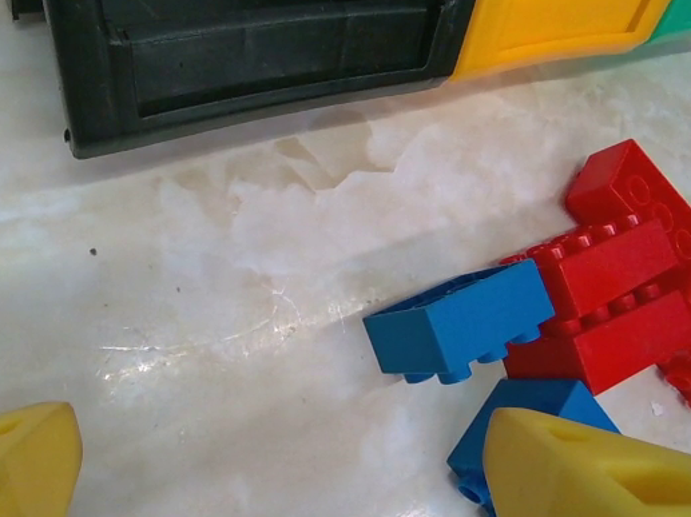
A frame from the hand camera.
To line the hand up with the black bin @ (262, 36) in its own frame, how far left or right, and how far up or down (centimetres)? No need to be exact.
Left by 1 centimetre; up by 6 centimetres
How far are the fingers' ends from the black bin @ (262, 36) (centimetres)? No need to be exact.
About 9 centimetres
